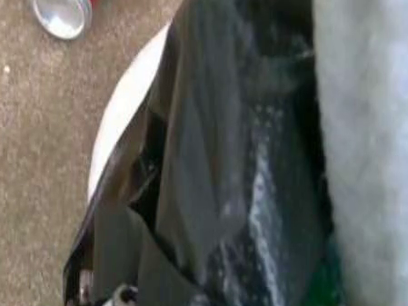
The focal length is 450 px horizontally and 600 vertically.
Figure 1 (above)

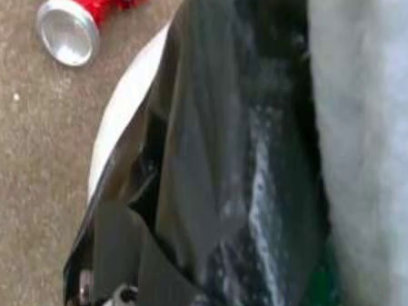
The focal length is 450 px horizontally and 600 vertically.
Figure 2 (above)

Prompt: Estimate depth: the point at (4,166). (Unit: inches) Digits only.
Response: 13.1

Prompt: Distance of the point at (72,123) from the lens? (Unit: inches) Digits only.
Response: 14.5

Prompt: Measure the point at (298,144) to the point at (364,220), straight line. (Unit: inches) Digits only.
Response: 0.7

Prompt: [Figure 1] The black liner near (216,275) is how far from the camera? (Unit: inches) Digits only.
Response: 2.9

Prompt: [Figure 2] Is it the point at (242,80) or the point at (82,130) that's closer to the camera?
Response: point at (242,80)

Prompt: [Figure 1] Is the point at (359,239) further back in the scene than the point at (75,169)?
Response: no

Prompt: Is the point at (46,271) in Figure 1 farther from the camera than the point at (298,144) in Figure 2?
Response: yes

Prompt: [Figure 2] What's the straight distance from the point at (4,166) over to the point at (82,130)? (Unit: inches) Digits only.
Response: 2.8

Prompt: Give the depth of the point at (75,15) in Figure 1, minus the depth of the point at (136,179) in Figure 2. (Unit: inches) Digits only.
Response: 9.7

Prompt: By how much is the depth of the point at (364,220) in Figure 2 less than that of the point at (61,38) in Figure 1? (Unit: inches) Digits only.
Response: 11.4

